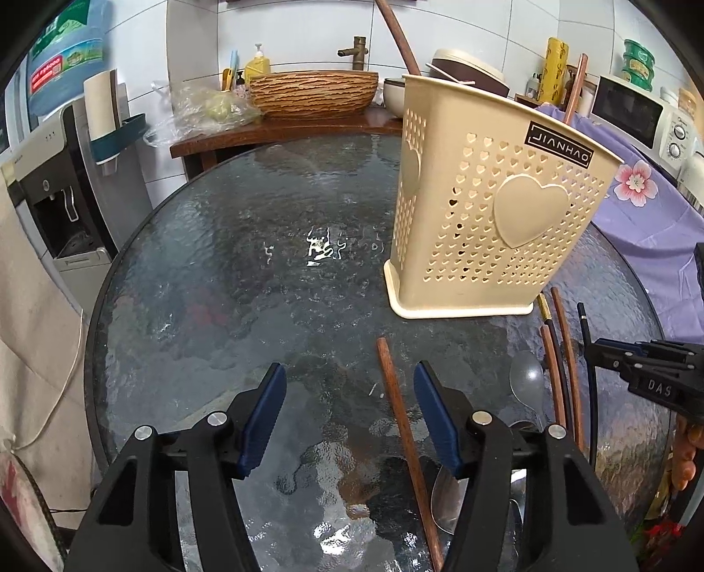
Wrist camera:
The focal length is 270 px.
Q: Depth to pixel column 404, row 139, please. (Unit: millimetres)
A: 143 mm.
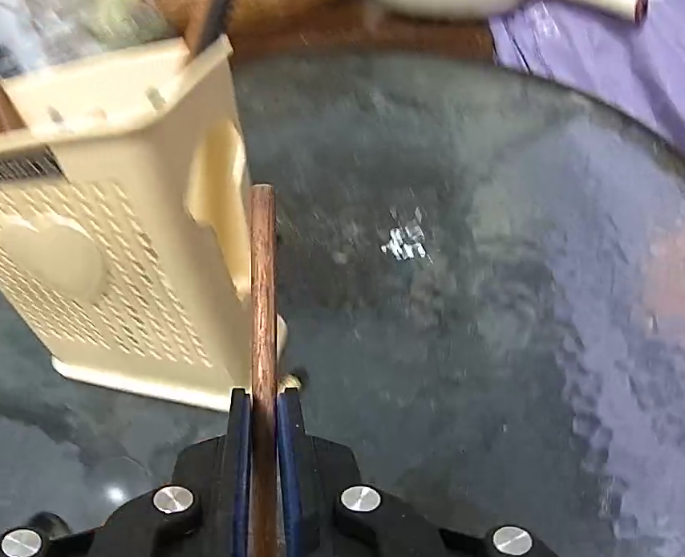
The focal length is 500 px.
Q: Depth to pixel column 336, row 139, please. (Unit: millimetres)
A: 424 mm.
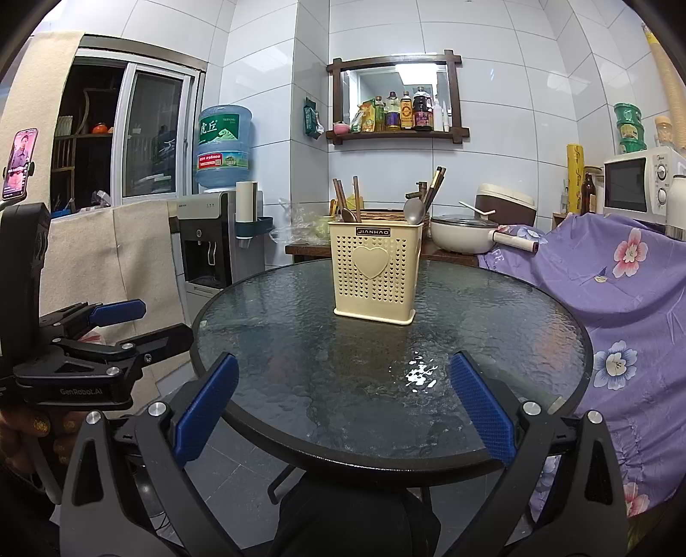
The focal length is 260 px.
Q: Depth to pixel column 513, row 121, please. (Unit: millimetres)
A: 993 mm.
